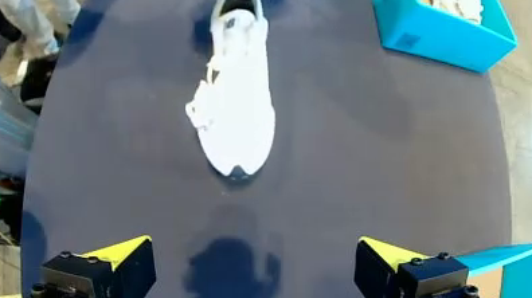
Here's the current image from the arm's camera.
If pixel rows were numbered from the bottom of the photo upward, which of the shoe located at (x=230, y=110) or the shoebox located at (x=415, y=27) would sit on a higher-numbered row?

the shoebox

Sliding the shoe located at (x=230, y=110) toward the shoebox located at (x=415, y=27)? Push it right or left, as the camera sees it?

right

Which would be the incorrect pick if the instruction was 'take the one on the left in this view', the shoe located at (x=230, y=110) or the shoebox located at (x=415, y=27)?

the shoebox

Looking from the bottom of the picture upward, is the shoe located at (x=230, y=110) seen later than the shoebox located at (x=415, y=27)?

no

